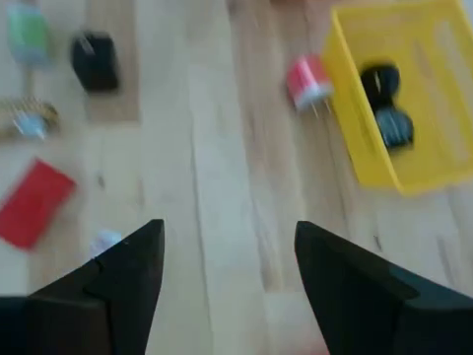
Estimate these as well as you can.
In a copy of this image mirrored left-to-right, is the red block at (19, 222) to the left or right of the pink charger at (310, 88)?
Right.

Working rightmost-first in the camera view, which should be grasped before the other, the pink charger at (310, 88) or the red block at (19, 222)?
The pink charger.

